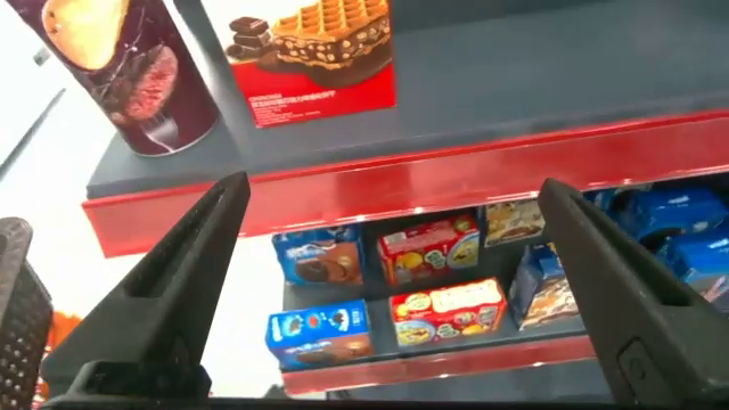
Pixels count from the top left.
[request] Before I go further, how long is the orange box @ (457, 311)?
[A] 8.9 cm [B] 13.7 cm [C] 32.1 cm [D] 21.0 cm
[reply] B
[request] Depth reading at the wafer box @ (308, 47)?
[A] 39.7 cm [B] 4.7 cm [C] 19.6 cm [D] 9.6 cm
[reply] C
